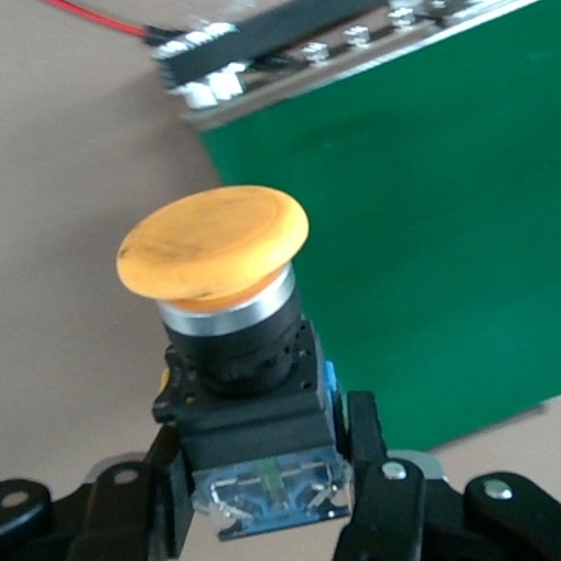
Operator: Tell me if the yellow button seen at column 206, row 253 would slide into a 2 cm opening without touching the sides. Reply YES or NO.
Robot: NO
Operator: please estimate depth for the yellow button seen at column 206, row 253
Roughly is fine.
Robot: ~11 cm
